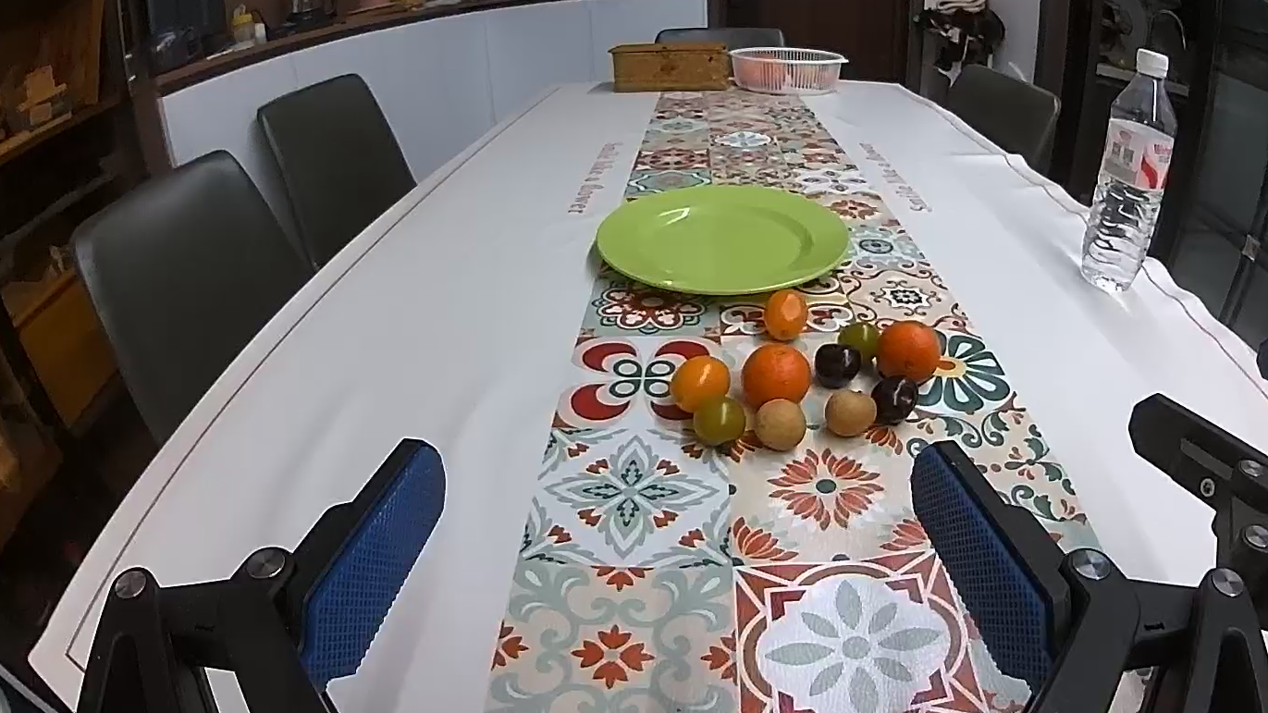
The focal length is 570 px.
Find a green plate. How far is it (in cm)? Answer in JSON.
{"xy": [718, 240], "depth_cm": 51.4}
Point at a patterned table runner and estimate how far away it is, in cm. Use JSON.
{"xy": [738, 654], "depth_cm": 19.3}
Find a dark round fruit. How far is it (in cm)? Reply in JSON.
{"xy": [835, 362], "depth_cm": 33.0}
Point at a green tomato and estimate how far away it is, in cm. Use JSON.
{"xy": [718, 420], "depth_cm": 29.1}
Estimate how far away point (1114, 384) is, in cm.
31.3
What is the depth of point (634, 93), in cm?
118.8
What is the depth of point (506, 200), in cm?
64.8
